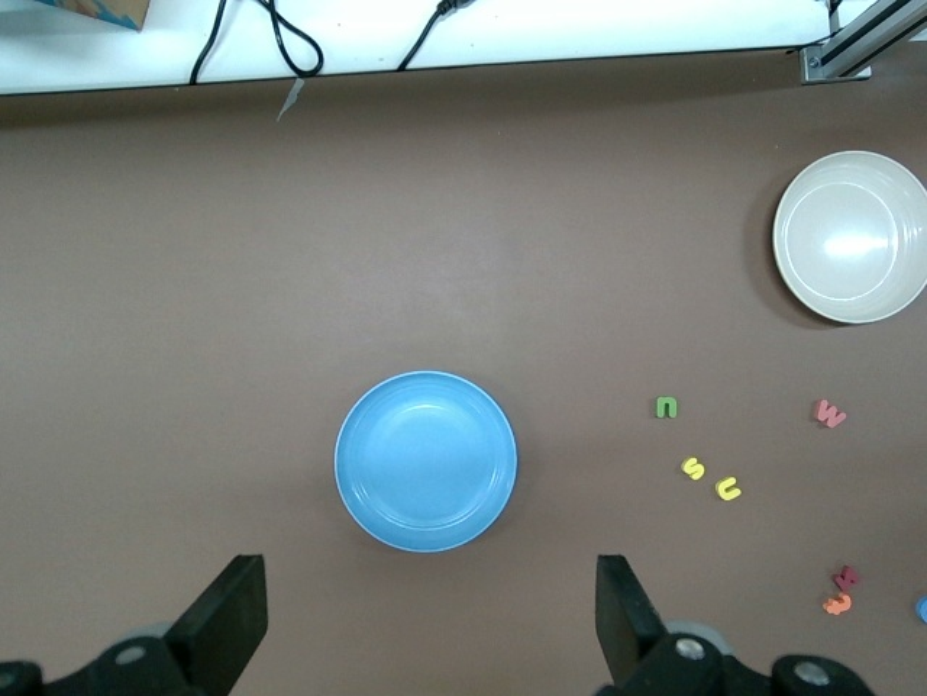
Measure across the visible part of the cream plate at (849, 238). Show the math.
Physical size ≈ 19.9 cm
Edge pixels: (849, 151), (849, 324)
Size in pixels = 324 - 151 = 173 px
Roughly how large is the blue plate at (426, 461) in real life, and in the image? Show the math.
Physical size ≈ 20.1 cm
Edge pixels: (333, 461), (517, 461)
Size in pixels = 517 - 333 = 184 px
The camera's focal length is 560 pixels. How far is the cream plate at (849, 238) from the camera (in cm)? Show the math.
Distance = focal length · physical size / size in pixels = 560 · 19.9 / 173 = 64.4 cm
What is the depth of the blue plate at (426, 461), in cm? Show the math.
Distance = focal length · physical size / size in pixels = 560 · 20.1 / 184 = 61.2 cm
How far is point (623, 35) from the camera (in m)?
0.644
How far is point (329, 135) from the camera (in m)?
0.629
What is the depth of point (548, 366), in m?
0.643
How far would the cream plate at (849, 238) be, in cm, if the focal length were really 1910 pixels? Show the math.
Distance = focal length · physical size / size in pixels = 1910 · 19.9 / 173 = 219.7 cm
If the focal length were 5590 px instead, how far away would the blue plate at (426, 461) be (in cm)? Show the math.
Distance = focal length · physical size / size in pixels = 5590 · 20.1 / 184 = 610.6 cm
